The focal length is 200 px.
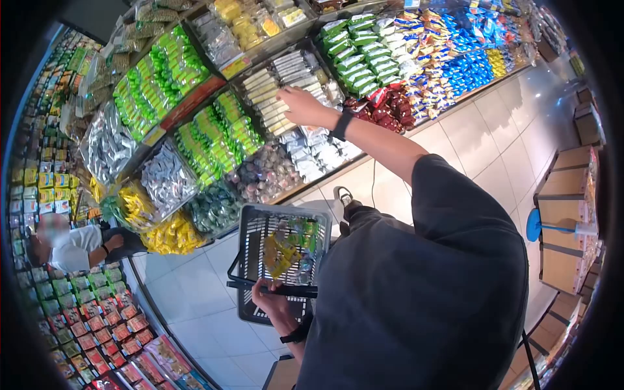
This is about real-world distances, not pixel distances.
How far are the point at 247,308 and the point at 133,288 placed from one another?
2142 mm

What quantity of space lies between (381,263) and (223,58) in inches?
21.91

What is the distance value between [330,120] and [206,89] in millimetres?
429

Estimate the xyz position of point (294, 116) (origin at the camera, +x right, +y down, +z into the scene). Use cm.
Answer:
(-2.8, -18.8, 44.8)

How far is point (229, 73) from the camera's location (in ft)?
1.375

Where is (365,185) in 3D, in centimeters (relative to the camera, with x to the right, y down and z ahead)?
(47.2, -8.0, 152.6)

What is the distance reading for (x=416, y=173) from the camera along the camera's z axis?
30.5 cm

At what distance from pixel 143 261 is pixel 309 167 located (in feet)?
7.345

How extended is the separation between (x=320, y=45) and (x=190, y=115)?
503 mm

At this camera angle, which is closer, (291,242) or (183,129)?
(183,129)

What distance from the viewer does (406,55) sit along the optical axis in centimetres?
50.4

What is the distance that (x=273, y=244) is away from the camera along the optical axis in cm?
89.2

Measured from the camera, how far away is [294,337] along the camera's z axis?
1.403 feet

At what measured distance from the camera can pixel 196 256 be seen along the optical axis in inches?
65.17

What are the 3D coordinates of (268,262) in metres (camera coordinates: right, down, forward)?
(-0.178, 0.315, 0.899)

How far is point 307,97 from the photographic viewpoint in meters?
0.433

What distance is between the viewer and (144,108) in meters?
0.376

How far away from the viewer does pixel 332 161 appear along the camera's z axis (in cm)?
83.4

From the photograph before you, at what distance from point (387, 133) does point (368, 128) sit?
4.0cm
